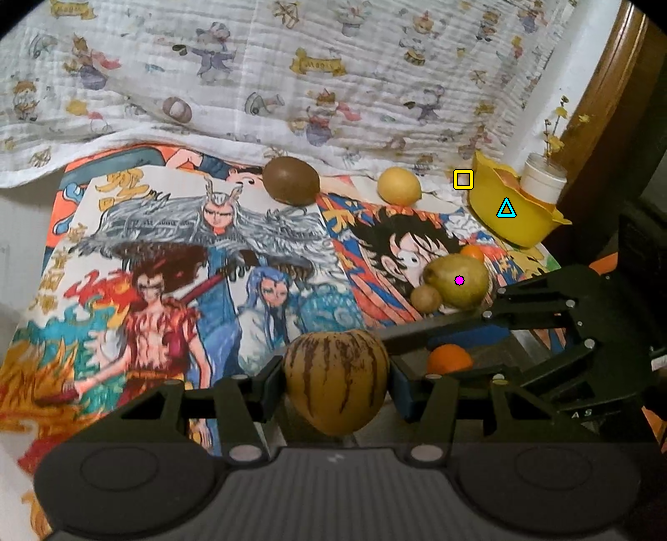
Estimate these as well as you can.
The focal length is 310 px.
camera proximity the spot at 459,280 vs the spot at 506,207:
the spot at 459,280
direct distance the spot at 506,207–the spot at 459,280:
27 cm
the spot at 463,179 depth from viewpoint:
56 cm
